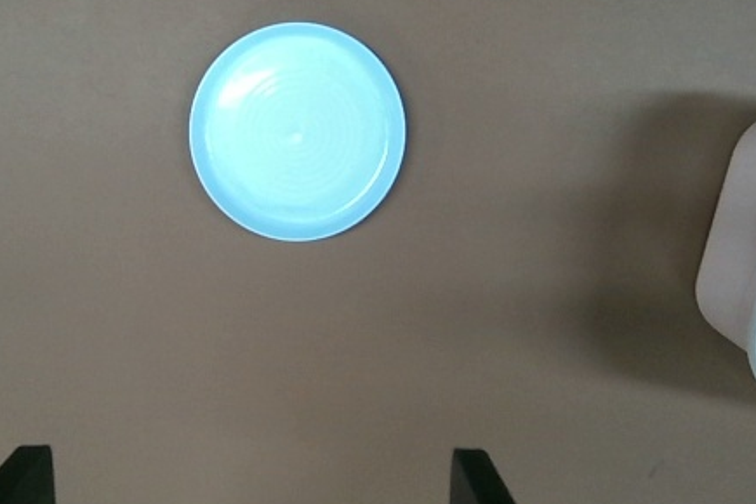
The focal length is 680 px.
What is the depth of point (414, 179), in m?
0.59
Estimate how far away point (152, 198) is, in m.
0.61
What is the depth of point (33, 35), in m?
0.60
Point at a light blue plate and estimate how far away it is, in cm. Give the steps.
Pixel: (298, 112)
Edge pixels: (297, 23), (297, 240)
Size in the image = 240 - 23 = 217 px
Actual size ~ 18.5 cm
Depth = focal length * actual size / size in the image = 680 * 18.5 / 217 = 58.0 cm
